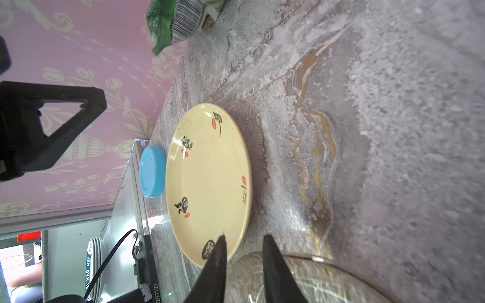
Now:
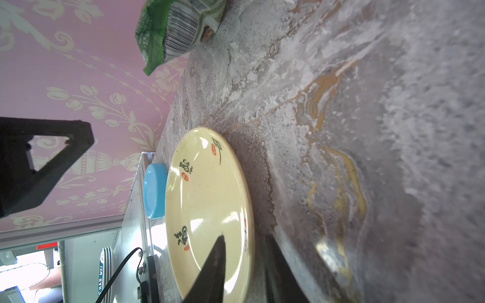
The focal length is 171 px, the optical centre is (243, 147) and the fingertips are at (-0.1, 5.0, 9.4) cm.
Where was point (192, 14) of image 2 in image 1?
[196, 2]
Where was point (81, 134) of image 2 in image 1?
[96, 99]
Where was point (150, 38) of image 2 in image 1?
[159, 22]
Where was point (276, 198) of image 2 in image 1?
[269, 156]
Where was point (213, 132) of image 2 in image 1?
[215, 107]
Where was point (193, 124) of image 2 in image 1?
[192, 105]
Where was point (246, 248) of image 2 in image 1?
[244, 199]
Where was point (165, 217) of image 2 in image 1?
[166, 192]
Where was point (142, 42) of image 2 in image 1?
[152, 24]
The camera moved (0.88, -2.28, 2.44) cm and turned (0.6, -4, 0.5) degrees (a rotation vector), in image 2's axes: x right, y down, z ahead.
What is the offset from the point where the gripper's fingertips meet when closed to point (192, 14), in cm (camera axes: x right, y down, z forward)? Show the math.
Match in image 1: (196, 2)
Lens distortion: small
Without the rotation = (196, 2) rotated by (-0.6, 4, -0.5) degrees = (208, 8)
Disparity in x = 208 - 192 = 16 px
Pixels from centre = 208 - 243 = -35 px
Depth = (focal length * move right - pixels from centre * move ahead) / disparity = (171 * 0.88 - (-35) * 2.44) / 16 = (150.48 - (-85.4)) / 16 = 235.88 / 16 = 14.7 cm
Right of the camera ≈ -4.5 cm
Down from the camera ≈ -10.8 cm
From the fingertips = (right, down, depth) - fingertips = (-4.5, -10.8, 14.7) - (-0.1, 5.0, 9.4) = (-4.4, -15.8, 5.3) cm
If I closed now, would that point be between the fingertips? no
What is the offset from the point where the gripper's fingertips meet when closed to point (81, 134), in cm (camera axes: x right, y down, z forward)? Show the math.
Match in image 1: (96, 99)
Lens distortion: small
Without the rotation = (96, 99) rotated by (-0.6, 4, -0.5) degrees = (116, 105)
Disparity in x = 116 - 81 = 35 px
Pixels from centre = 116 - 243 = -127 px
Depth = (focal length * move right - pixels from centre * move ahead) / disparity = (171 * 0.88 - (-127) * 2.44) / 35 = (150.48 - (-309.88)) / 35 = 460.36 / 35 = 13.2 cm
Right of the camera = (x - centre x) * depth / focal length = (81 - 243) * 13.2 / 171 = -12.5 cm
Down from the camera = (y - centre y) * depth / focal length = (134 - 147) * 13.2 / 171 = -1.0 cm
From the fingertips = (right, down, depth) - fingertips = (-12.5, -1.0, 13.2) - (-0.1, 5.0, 9.4) = (-12.4, -6.0, 3.8) cm
If I closed now, would that point be between the fingertips? no
